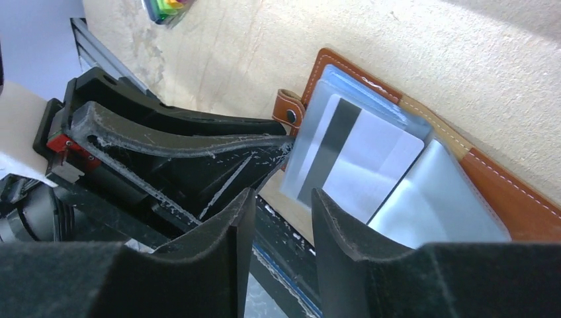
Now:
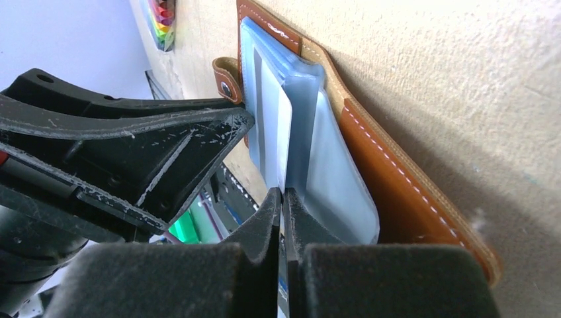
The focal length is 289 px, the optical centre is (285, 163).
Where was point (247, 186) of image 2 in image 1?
hidden
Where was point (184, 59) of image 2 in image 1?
[191, 44]
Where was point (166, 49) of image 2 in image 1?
[163, 22]
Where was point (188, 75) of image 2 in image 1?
[190, 60]
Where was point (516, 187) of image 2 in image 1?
out of view
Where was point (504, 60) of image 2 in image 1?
out of view
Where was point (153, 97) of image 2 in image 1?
[77, 52]
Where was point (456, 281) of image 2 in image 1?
on the gripper
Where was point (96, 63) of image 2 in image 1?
out of view
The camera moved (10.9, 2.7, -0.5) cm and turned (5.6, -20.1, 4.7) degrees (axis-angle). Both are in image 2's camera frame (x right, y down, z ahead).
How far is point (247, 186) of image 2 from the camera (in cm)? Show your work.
In image 1: hidden, so can't triangulate
Depth by eye ≈ 27.0 cm
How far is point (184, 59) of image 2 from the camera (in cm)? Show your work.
In image 1: (191, 44)
Lens distortion: small
With the camera's turn undone = (191, 44) rotated by (-5.6, 20.1, -4.7) degrees = (289, 85)
Shift in x = 289 - 184 = 105 px
Pixels from centre = 289 - 285 = 4 px
Depth = (focal length * move right - pixels from centre * move ahead) / shift = (289 * 10.9 - 4 * (-0.5)) / 105 = (3150.1 - (-2)) / 105 = 3152.1 / 105 = 30.0 cm
